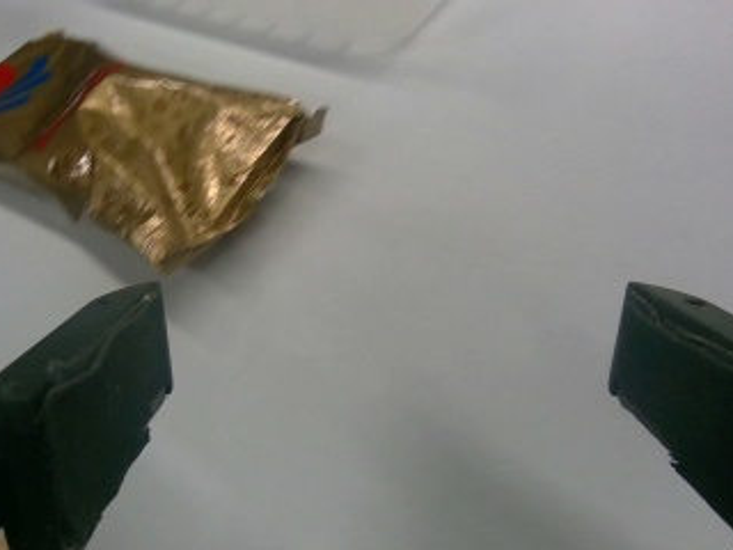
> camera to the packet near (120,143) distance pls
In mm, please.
It's roughly 187 mm from the lens.
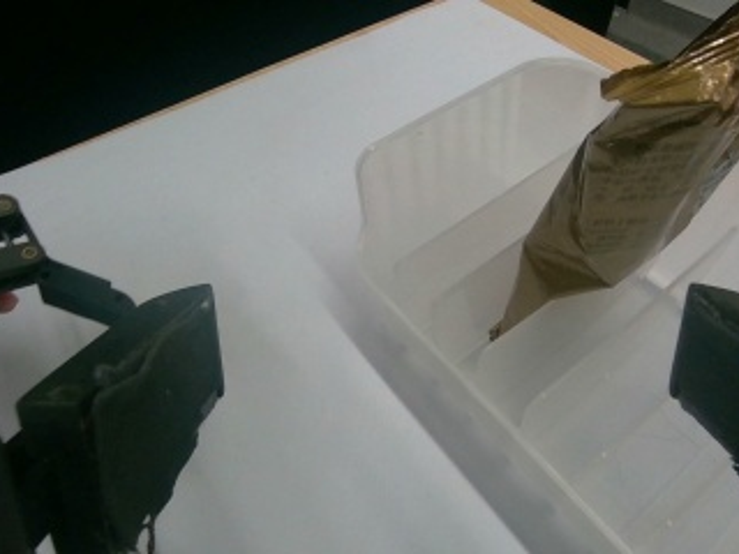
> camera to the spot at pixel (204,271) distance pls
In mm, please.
It's roughly 306 mm from the lens.
